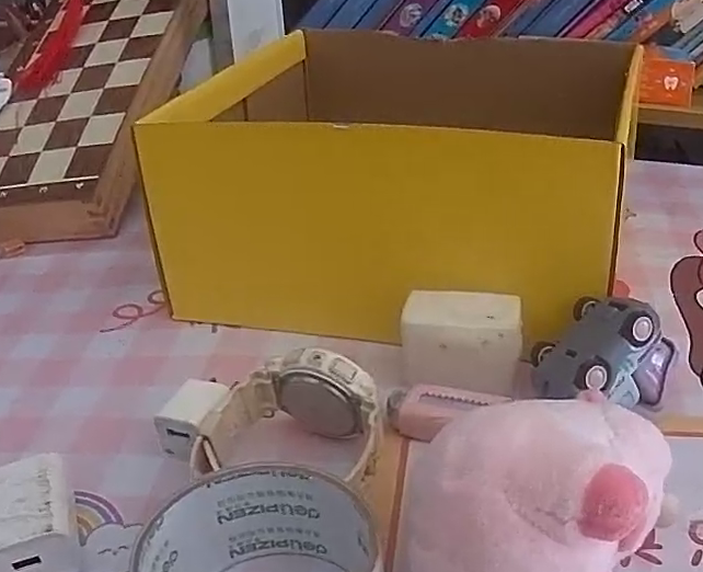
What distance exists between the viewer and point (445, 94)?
559mm

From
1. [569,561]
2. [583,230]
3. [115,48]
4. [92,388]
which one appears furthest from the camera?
[115,48]

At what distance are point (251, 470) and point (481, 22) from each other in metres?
0.529

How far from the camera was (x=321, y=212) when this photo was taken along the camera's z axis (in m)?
0.393

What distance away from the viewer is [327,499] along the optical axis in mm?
279

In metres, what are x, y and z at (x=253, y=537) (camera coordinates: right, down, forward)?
(-0.038, 0.093, 0.296)

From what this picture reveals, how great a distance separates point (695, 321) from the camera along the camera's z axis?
0.423 meters

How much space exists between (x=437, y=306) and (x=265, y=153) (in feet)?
0.359

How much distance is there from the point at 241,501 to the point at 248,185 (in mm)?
170

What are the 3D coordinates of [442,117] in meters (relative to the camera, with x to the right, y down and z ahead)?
(0.061, -0.120, 0.567)

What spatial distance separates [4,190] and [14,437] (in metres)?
0.244

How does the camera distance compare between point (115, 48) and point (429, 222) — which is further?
point (115, 48)

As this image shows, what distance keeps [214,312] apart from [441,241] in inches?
5.60

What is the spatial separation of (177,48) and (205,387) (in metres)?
0.398

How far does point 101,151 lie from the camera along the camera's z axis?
1.845 feet

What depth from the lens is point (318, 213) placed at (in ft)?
1.295

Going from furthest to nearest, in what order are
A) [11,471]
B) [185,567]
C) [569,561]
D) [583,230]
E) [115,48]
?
[115,48] > [583,230] > [11,471] > [185,567] > [569,561]

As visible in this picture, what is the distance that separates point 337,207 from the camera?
38.9cm

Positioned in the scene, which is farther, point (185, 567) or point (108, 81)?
point (108, 81)

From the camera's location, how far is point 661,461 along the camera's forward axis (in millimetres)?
256

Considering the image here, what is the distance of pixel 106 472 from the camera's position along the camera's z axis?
1.164ft

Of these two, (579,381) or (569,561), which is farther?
(579,381)

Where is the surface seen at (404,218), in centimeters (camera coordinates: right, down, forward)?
(2.4, -3.1, 37.9)
